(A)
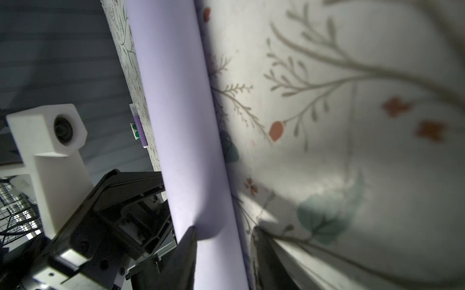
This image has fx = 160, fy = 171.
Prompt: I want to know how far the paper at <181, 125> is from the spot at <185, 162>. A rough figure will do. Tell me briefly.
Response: Somewhere around 2 cm.

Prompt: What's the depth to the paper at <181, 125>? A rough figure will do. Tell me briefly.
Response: 8 cm, roughly.

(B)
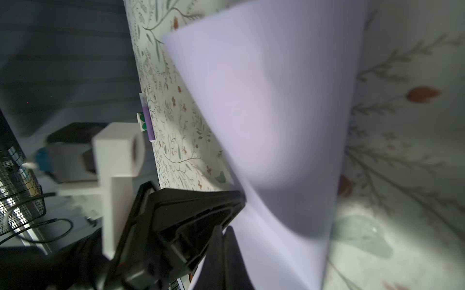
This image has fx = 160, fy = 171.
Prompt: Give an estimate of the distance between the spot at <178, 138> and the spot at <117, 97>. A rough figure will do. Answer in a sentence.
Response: It's about 35 cm.

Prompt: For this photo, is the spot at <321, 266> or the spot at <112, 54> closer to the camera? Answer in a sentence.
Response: The spot at <321, 266> is closer.

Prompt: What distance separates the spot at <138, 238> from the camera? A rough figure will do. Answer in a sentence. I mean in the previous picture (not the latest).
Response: The spot at <138, 238> sits about 13 cm away.

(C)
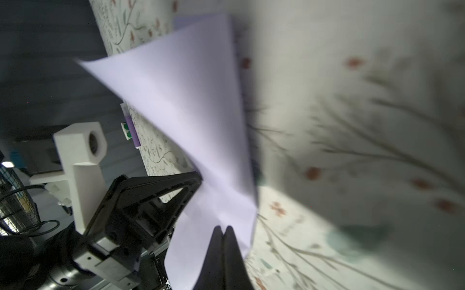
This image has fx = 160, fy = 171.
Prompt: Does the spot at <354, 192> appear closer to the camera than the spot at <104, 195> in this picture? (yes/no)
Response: Yes.

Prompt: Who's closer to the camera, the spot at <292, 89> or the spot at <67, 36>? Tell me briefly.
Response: the spot at <292, 89>

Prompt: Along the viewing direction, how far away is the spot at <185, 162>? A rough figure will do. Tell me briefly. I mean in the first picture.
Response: Close to 8 cm.

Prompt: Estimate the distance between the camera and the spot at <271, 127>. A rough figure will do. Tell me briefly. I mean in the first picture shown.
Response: 6 cm, roughly.

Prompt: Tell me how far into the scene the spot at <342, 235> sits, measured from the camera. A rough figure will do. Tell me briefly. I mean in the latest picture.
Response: Maybe 7 cm.

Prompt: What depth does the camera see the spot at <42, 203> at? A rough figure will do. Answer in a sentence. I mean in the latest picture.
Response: It's about 50 cm away.

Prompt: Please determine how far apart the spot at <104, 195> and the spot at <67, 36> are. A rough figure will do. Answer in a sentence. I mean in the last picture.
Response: The distance is about 53 cm.

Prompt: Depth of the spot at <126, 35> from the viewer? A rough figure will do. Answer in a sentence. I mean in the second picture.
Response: I'd estimate 47 cm.

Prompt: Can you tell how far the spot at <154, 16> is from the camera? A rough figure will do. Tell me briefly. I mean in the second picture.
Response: Roughly 25 cm.

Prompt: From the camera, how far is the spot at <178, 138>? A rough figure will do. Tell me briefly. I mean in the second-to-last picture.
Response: Maybe 29 cm.

